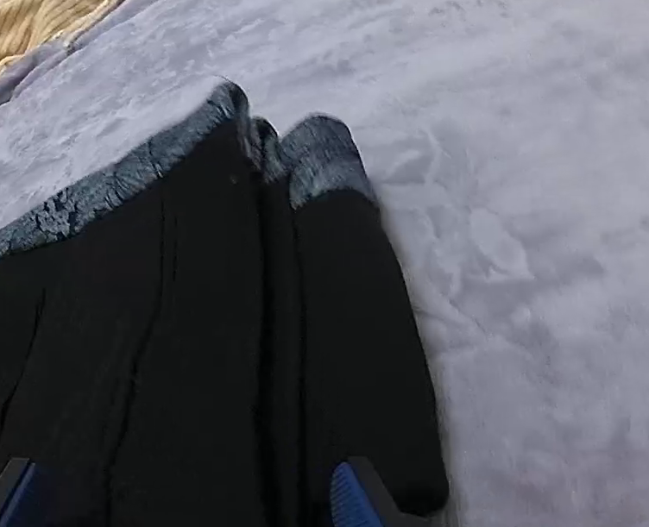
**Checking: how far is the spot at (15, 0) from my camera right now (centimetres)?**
roughly 79.1 centimeters

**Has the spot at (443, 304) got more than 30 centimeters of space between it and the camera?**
no

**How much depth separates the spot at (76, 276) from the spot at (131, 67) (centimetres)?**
roughly 30.6 centimeters

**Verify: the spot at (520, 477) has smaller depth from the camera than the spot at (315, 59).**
yes

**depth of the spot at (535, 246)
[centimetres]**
roughly 19.5 centimeters

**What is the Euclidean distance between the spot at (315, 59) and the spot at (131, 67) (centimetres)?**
roughly 25.8 centimeters

